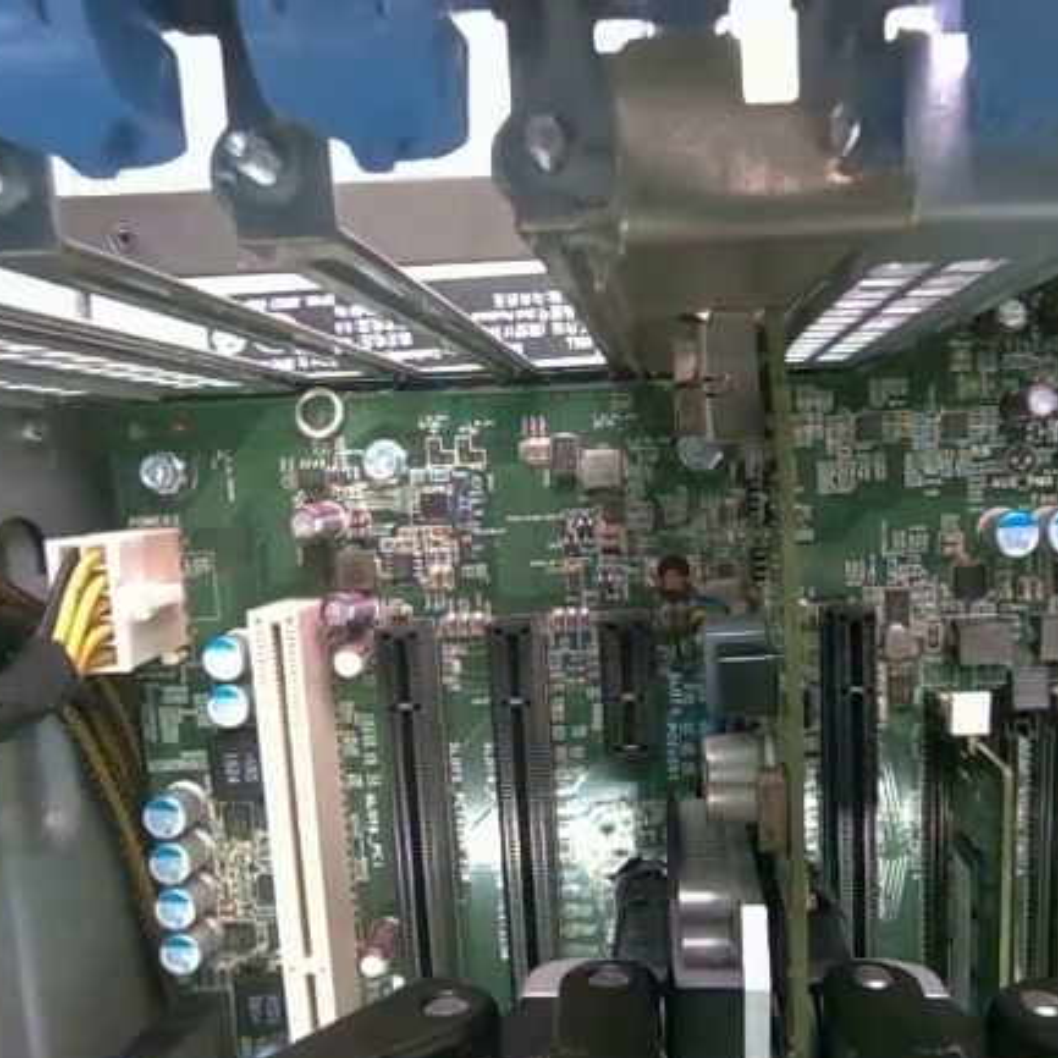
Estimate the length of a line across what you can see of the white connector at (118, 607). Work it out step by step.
Real size ≈ 2.3 cm
Opposite edges: (111, 534), (125, 670)
Apparent size = √((125 - 111)² + (670 - 534)²) = 137 px
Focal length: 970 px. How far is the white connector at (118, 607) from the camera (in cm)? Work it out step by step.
Depth = focal length · real size / apparent size = 970 · 2.3 / 137 = 16.3 cm
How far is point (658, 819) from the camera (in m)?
0.186
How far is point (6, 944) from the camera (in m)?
0.157
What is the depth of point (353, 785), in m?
0.184
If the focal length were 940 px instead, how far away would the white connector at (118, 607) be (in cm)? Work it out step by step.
Depth = focal length · real size / apparent size = 940 · 2.3 / 137 = 15.8 cm
